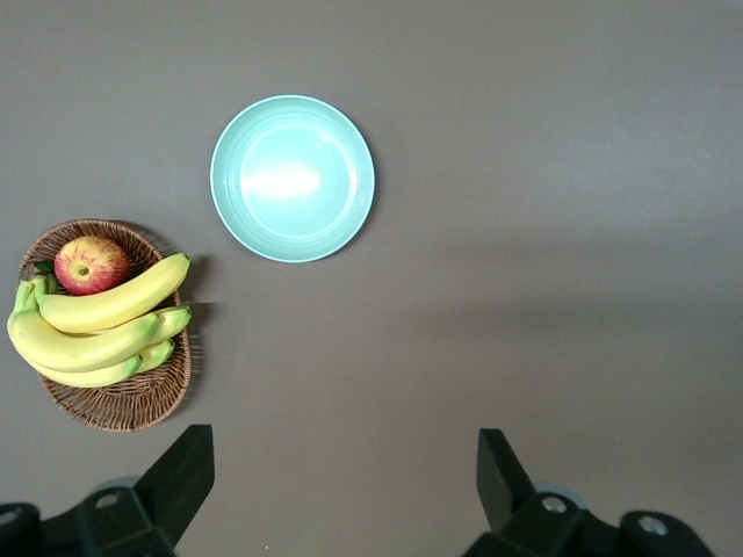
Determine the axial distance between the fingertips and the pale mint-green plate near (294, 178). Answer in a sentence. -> Measured along the approach axis, the fingertips are short of the pale mint-green plate near (294, 178) by 410mm.
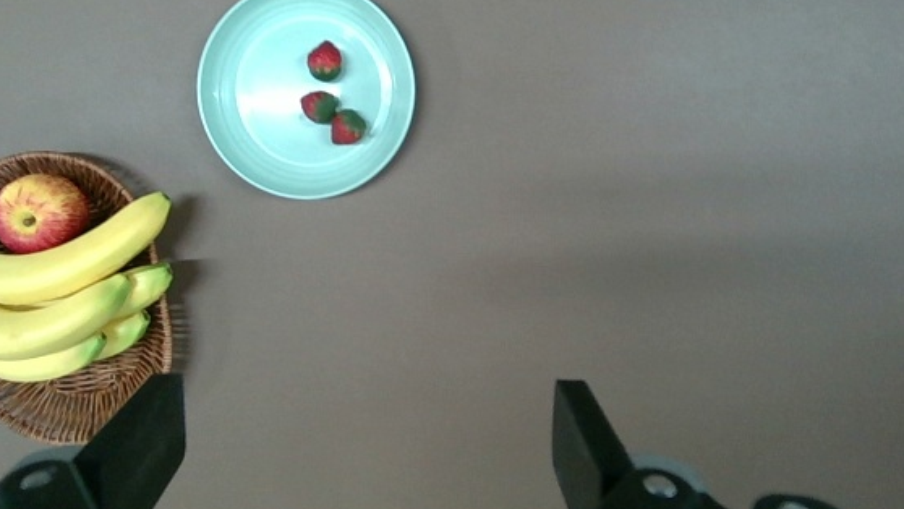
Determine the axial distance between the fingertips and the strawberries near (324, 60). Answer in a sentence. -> Measured along the approach axis, the fingertips are short of the strawberries near (324, 60) by 409mm.
